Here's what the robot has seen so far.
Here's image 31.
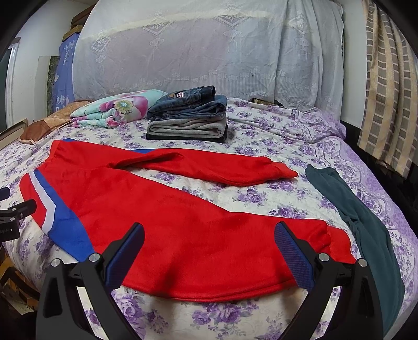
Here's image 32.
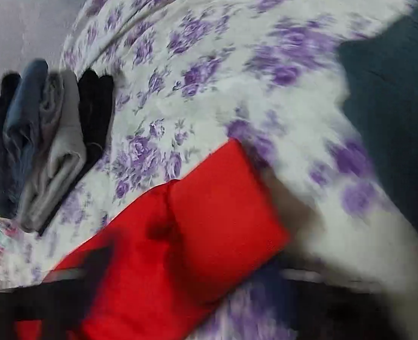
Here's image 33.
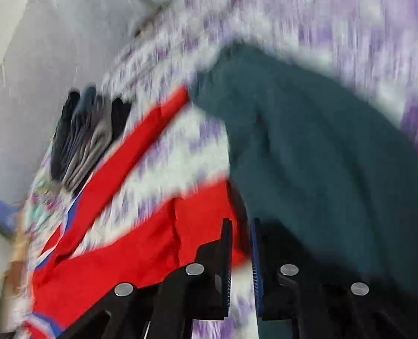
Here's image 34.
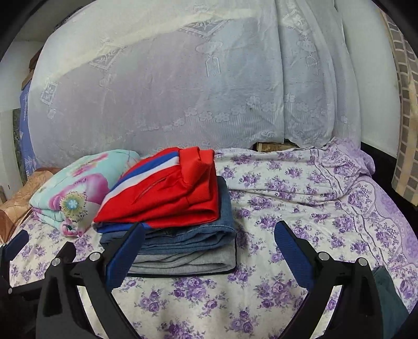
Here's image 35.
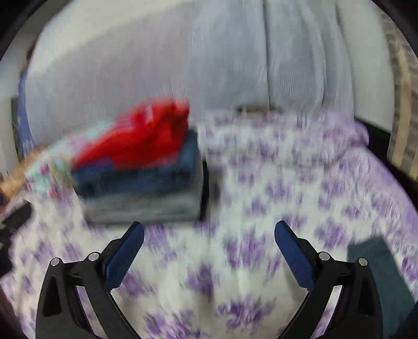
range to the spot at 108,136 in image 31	44.9 centimetres
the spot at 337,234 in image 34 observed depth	30.5 centimetres
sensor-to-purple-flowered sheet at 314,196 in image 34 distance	42.4 centimetres
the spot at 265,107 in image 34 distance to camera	49.8 centimetres
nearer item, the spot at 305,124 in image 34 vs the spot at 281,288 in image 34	the spot at 281,288 in image 34
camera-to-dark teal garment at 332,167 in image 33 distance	12.2 centimetres
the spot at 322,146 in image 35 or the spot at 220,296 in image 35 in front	the spot at 220,296 in image 35
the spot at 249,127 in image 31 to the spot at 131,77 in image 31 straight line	83.4 centimetres
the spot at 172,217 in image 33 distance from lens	19.7 centimetres
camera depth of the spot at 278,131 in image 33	16.3 centimetres
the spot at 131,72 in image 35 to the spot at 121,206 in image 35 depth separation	26.1 centimetres
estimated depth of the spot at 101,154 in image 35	21.9 centimetres
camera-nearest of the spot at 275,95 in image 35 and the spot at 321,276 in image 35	the spot at 321,276 in image 35
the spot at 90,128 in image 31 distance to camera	54.3 centimetres
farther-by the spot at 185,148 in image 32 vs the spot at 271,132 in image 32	3.9 centimetres
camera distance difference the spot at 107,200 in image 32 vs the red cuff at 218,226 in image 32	10.6 centimetres
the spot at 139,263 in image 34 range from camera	24.7 centimetres
